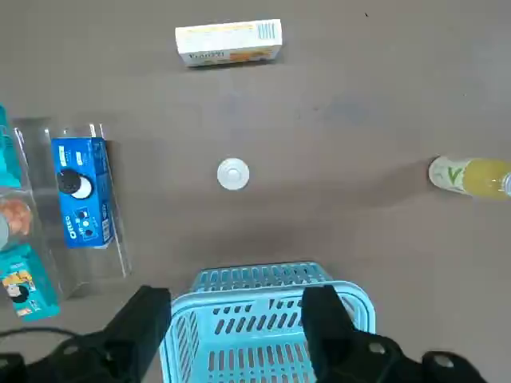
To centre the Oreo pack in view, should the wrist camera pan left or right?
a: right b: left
b
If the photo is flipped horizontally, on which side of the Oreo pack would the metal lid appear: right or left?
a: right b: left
b
